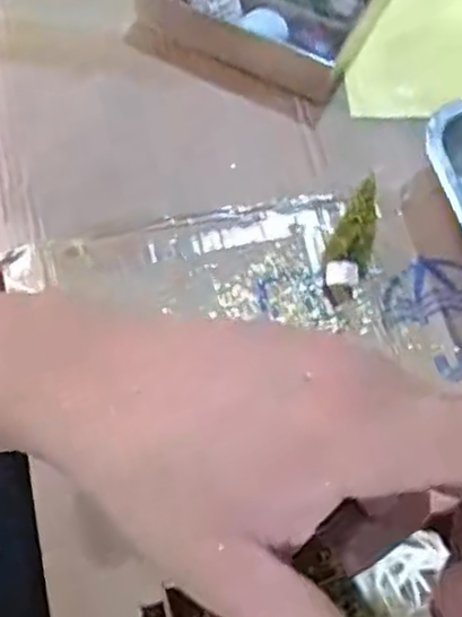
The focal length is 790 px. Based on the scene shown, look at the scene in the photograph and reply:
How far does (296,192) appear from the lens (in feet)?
1.896

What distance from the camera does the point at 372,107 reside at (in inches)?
24.18

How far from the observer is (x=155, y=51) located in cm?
61.1

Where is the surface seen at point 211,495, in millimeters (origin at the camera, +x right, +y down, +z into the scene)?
(-5, 47, 200)

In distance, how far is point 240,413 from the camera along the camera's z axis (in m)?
0.198

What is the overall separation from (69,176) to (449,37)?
0.324 m

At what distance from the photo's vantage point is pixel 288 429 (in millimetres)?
193

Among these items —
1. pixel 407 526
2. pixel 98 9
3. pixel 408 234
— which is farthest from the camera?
pixel 98 9

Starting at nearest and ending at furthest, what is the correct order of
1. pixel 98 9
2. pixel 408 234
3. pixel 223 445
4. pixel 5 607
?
pixel 223 445 < pixel 5 607 < pixel 408 234 < pixel 98 9

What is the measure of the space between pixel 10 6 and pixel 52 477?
390 millimetres

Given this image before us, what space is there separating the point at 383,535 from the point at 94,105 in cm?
44.4

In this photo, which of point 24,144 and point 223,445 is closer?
point 223,445

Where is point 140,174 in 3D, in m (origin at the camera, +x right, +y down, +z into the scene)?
(-0.066, -0.097, 0.574)

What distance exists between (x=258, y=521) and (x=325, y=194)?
0.410m

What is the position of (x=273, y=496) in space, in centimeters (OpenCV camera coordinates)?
(1.0, 4.6, 19.5)

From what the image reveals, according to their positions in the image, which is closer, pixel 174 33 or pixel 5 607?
pixel 5 607

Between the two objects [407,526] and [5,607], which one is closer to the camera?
[407,526]

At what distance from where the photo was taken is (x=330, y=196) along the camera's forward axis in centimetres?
57.9

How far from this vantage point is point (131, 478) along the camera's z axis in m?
0.207

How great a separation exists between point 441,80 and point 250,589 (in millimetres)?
537

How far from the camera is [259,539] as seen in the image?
0.652 ft

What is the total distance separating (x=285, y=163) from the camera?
1.912 ft
